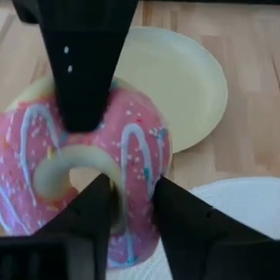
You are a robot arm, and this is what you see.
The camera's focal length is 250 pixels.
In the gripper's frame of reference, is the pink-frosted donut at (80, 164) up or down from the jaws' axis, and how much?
0.012m up
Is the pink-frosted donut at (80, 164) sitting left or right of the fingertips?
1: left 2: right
1: left
